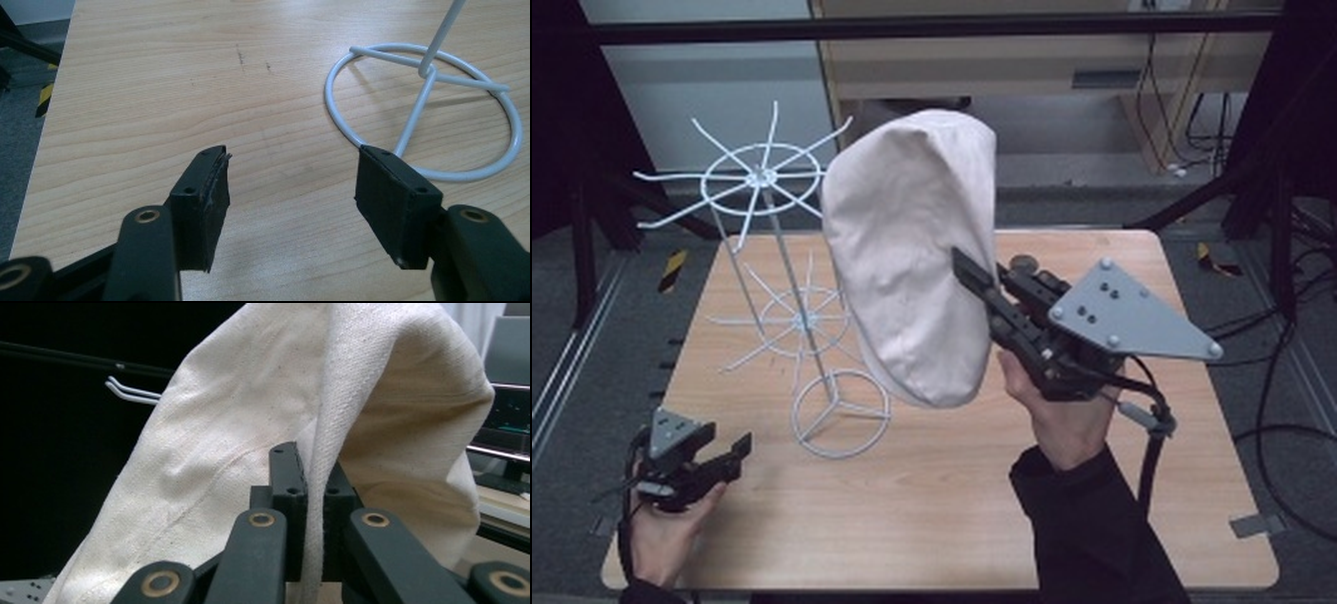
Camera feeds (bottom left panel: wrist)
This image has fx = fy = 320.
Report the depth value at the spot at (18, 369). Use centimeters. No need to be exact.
81 cm
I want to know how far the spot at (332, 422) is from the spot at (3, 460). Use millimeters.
1043 mm
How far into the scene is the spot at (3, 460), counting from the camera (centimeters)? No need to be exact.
85 cm
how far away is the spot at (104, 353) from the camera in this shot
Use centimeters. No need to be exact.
86 cm
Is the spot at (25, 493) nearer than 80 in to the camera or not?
Yes
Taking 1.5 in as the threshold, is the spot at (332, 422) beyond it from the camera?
Yes
